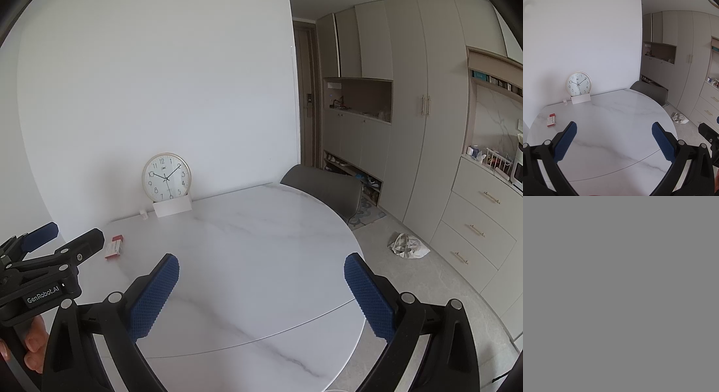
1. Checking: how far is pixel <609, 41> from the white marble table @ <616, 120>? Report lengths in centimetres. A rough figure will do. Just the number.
73
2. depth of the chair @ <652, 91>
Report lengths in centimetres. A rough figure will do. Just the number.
105
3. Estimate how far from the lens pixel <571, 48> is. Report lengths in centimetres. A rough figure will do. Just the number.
66
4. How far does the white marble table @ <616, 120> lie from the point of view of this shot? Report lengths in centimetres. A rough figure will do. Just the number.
71
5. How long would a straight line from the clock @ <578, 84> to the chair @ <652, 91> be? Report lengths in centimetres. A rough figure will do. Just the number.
82
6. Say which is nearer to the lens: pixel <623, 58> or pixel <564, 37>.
pixel <564, 37>
